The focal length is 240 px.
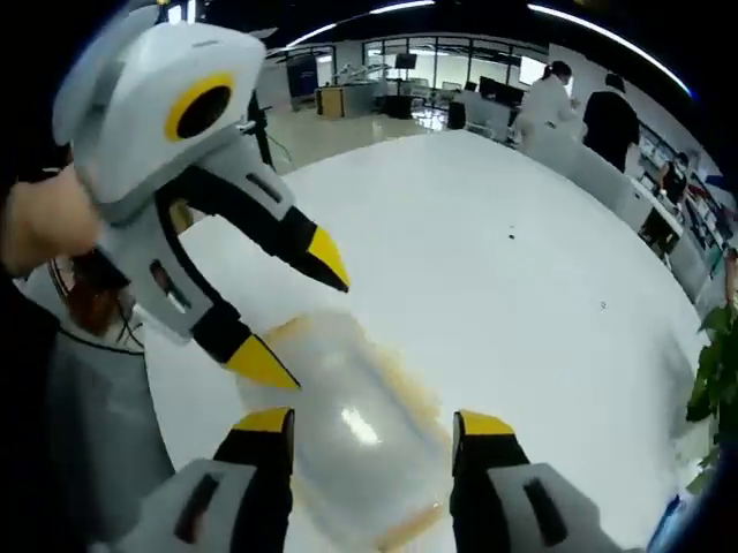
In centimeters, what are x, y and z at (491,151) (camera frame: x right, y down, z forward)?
(39.7, -47.1, 62.2)

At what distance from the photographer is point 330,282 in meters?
0.168

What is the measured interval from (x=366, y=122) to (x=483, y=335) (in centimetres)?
392.9

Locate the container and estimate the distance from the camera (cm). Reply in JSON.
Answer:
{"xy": [347, 431], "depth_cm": 20.1}

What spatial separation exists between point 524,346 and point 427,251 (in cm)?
18.4

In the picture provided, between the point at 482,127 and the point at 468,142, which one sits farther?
the point at 482,127

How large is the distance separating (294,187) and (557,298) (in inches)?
21.23

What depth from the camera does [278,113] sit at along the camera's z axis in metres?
3.883

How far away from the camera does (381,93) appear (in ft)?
10.666

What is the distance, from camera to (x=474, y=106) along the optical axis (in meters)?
1.504

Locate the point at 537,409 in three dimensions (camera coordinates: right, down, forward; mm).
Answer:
(179, 123, 194)

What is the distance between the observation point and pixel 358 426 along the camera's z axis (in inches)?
8.01

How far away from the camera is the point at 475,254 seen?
1.085ft

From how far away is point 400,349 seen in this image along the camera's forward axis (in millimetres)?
250

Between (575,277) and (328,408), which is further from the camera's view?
(575,277)

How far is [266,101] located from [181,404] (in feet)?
17.707

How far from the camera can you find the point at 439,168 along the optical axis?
0.510 meters

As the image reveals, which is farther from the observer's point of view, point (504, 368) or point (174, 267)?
point (504, 368)
